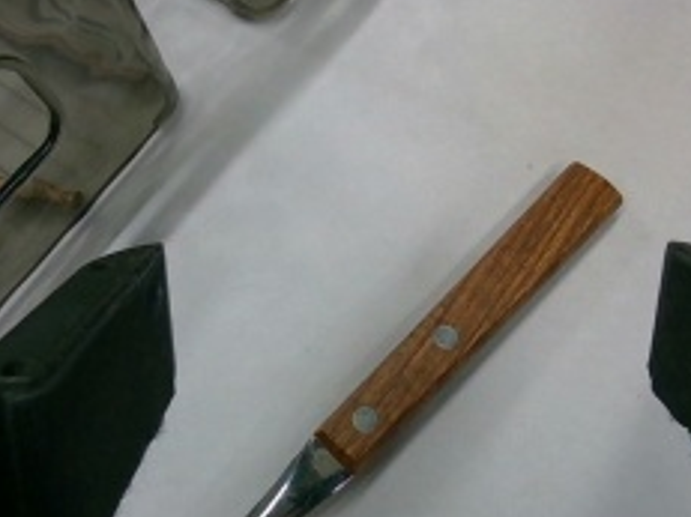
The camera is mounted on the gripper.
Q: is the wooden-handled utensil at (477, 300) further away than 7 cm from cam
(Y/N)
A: Y
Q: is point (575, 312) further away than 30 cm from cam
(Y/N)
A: N
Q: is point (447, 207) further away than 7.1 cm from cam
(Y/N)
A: Y
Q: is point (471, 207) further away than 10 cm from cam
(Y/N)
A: Y
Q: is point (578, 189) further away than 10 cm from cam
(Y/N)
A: Y
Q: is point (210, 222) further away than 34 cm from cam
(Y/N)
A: N
